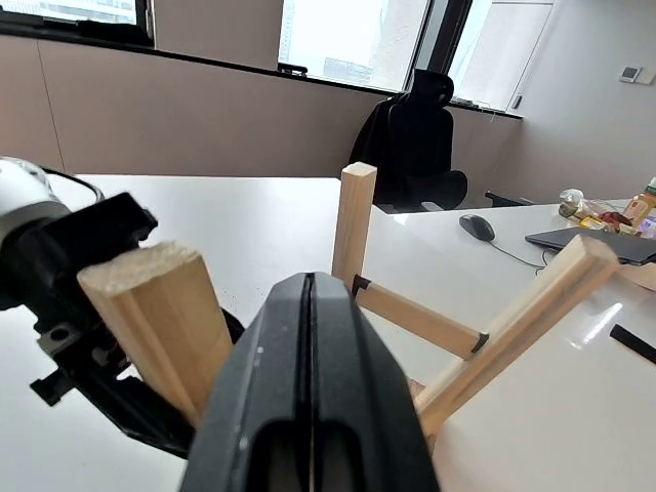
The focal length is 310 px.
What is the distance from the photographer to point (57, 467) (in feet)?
0.780

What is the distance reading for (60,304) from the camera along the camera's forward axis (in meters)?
0.130

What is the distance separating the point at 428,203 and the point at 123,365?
128.4cm

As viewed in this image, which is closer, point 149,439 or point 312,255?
point 149,439

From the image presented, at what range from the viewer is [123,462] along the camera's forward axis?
0.252 m

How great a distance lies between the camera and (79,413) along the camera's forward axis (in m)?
0.275

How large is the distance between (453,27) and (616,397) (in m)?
1.983

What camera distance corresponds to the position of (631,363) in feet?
1.598

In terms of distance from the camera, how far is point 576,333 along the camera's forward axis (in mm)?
524

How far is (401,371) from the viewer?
68 millimetres

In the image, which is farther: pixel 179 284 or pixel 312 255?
pixel 312 255

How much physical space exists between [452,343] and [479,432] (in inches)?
7.05

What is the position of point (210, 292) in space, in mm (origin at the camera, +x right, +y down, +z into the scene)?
(-45, 12, 129)

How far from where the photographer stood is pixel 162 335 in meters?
0.113

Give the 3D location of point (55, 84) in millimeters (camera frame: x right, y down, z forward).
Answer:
(-846, -577, 987)

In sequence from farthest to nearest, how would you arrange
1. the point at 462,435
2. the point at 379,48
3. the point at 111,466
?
the point at 379,48
the point at 462,435
the point at 111,466

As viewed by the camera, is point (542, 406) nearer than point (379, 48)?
Yes

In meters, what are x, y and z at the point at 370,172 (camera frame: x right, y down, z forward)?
(0.037, -0.066, 0.224)

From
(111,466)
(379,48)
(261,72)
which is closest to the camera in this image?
(111,466)

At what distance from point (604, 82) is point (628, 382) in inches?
86.37

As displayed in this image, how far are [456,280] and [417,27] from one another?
1.746 m

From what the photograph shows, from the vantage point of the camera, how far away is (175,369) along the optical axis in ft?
0.398

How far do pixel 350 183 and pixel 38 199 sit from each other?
0.176m
